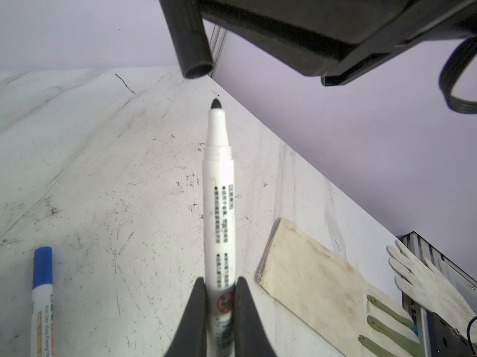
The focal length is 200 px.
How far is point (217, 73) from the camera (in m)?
0.660
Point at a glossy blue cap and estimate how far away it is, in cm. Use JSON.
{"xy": [43, 253], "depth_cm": 19.2}
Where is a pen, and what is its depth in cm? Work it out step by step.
Pixel: (218, 161)
Edges: (204, 228), (234, 227)
Apparent size = sqrt((234 - 204)^2 + (228 - 227)^2) = 30 px
Actual size ≈ 1.1 cm
Depth = focal length * actual size / apparent size = 200 * 1.1 / 30 = 7.3 cm
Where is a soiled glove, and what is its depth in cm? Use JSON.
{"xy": [427, 285], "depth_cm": 39.3}
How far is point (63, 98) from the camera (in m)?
0.333
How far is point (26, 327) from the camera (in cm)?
16.8
